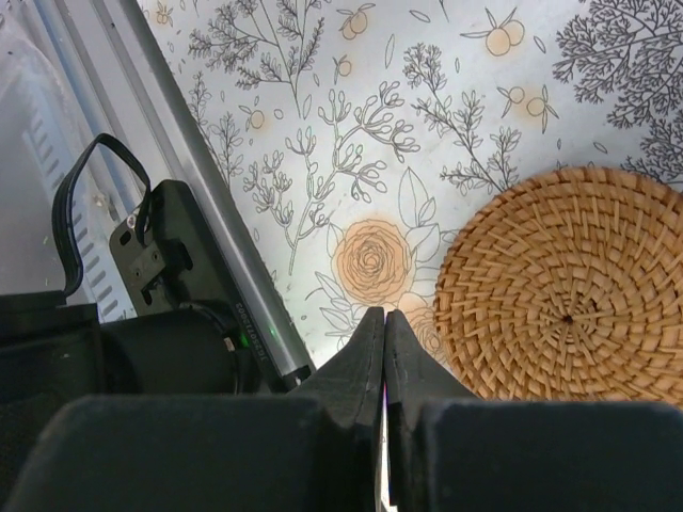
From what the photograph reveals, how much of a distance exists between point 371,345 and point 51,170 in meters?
0.320

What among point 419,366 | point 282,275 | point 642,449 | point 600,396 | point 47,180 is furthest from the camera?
point 47,180

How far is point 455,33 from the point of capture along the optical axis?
183mm

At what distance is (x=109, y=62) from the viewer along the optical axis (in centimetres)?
29.9

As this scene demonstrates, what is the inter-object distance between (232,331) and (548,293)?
15.1 centimetres

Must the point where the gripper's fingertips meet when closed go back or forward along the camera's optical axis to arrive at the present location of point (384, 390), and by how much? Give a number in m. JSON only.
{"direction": "back", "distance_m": 0.065}

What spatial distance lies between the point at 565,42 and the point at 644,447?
172 millimetres

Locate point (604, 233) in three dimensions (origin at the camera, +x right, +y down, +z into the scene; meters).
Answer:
(0.093, -0.008, 0.154)

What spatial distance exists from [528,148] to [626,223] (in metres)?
0.045

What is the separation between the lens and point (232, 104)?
0.248 meters

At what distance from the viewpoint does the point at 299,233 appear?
0.229 meters

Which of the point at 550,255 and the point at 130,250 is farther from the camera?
the point at 130,250

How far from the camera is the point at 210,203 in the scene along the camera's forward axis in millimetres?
257

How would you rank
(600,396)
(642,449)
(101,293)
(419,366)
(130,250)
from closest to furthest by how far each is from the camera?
(642,449) → (419,366) → (600,396) → (130,250) → (101,293)

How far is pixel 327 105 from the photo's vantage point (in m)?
0.218

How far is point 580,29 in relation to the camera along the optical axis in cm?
15.9

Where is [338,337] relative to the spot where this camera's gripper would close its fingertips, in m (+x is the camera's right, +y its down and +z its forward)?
(-0.015, 0.019, 0.071)

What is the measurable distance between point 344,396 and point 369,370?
14 millimetres

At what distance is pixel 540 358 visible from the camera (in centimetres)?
16.7

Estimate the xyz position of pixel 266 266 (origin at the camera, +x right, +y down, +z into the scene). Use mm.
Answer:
(-38, 5, 241)

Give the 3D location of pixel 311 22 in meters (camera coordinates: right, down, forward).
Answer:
(-0.014, -0.110, 0.220)

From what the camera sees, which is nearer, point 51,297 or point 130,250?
point 51,297

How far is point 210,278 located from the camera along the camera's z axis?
0.814 ft

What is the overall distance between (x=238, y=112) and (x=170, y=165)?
5.7 centimetres

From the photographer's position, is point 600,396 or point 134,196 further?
point 134,196

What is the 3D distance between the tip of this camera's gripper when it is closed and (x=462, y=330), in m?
0.050

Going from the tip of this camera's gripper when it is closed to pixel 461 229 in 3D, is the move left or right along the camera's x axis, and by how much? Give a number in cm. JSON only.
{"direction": "right", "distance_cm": 3.4}
